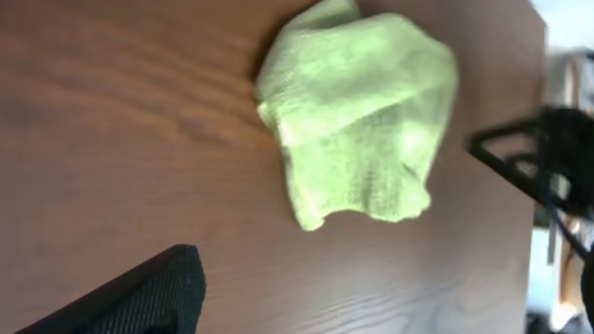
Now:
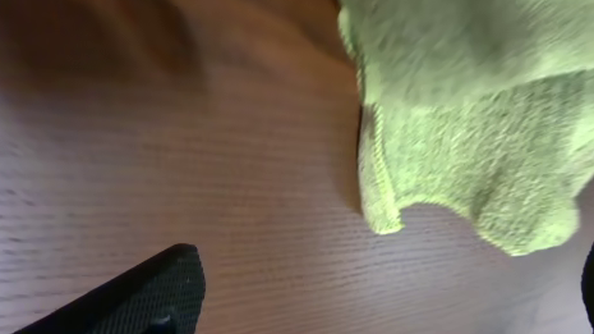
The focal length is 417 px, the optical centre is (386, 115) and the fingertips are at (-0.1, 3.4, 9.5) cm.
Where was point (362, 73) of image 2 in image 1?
[278, 132]
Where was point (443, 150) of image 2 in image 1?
[337, 173]
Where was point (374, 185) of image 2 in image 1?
[300, 198]
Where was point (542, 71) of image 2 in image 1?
[368, 109]
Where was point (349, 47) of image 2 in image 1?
[268, 122]
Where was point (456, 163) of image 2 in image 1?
[347, 179]
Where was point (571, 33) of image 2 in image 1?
[375, 88]
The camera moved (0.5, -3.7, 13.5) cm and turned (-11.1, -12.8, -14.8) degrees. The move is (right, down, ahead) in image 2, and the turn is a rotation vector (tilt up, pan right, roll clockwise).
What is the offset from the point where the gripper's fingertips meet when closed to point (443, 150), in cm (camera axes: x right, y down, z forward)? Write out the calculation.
Match in image 1: (337, 173)
Lens distortion: small
Corrected for the turn = (337, 173) rotated by (11.1, 12.8, 14.8) degrees = (427, 90)
Disparity in y = 90 - 150 = -60 px
Pixels from centre = 90 - 115 = -25 px
Depth = (focal length * move down - pixels from centre * move ahead) / disparity = (417 * (-3.7) - (-25) * 13.5) / (-60) = (-1542.9 - (-337.5)) / (-60) = -1205.4 / (-60) = 20.1 cm
Right of the camera = (x - centre x) * depth / focal length = (443 - 386) * 20.1 / 417 = 2.7 cm
Down from the camera = (y - centre y) * depth / focal length = (150 - 115) * 20.1 / 417 = 1.7 cm
Offset = (right, down, depth) - fingertips = (2.7, 1.7, 20.1) - (-0.1, 3.4, 9.5) = (2.8, -1.7, 10.6) cm
Would closing now pinch that exact spot? no
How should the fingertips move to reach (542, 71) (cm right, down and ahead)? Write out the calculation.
Match in image 1: (368, 109)
Lens distortion: small
Corrected for the turn = (368, 109) rotated by (11.1, 12.8, 14.8) degrees = (475, 34)
Disparity in x = 475 - 542 = -67 px
Pixels from centre = 475 - 386 = 89 px
Depth = (focal length * move right - pixels from centre * move ahead) / disparity = (417 * 0.5 - 89 * 13.5) / (-67) = (208.5 - 1201.5) / (-67) = -993 / (-67) = 14.8 cm
Right of the camera = (x - centre x) * depth / focal length = (542 - 386) * 14.8 / 417 = 5.5 cm
Down from the camera = (y - centre y) * depth / focal length = (71 - 115) * 14.8 / 417 = -1.6 cm
Offset = (right, down, depth) - fingertips = (5.5, -1.6, 14.8) - (-0.1, 3.4, 9.5) = (5.6, -5.0, 5.3) cm
Would closing now pinch that exact spot? no
